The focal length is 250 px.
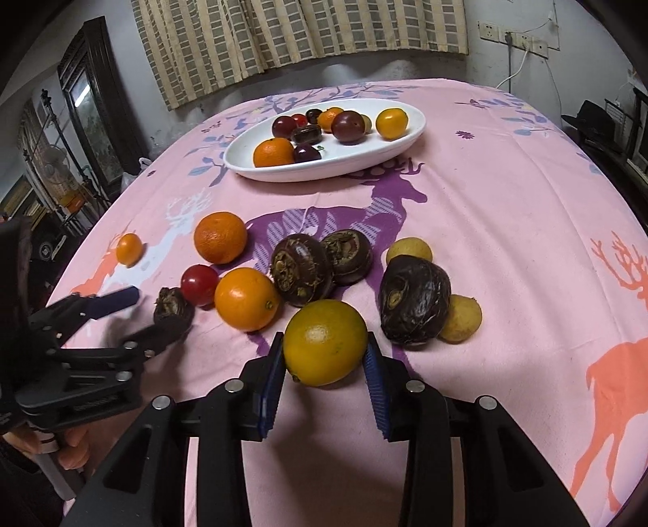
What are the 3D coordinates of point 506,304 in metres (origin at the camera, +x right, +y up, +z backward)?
(0.104, -0.016, -0.117)

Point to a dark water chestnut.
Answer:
[173,310]

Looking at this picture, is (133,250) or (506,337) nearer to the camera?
(506,337)

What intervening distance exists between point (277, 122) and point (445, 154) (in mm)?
225

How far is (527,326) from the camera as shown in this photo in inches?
4.07

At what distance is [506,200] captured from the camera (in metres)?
0.168

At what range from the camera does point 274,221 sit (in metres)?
0.209

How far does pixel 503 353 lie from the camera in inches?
4.01

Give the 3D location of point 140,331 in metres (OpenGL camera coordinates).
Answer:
(-0.114, -0.034, -0.120)

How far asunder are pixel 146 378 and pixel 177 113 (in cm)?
151.7

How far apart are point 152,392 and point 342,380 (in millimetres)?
133

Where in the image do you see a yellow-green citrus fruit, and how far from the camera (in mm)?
(324, 343), 98 mm

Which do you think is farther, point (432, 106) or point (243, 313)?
point (432, 106)

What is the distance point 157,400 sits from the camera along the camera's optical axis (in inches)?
2.44

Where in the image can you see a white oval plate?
(243, 162)

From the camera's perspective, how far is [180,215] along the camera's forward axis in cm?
26.9

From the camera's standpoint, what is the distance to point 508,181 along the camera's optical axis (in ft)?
0.600

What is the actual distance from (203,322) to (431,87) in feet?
2.078

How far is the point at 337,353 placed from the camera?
0.318 feet

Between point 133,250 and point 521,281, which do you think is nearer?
point 521,281
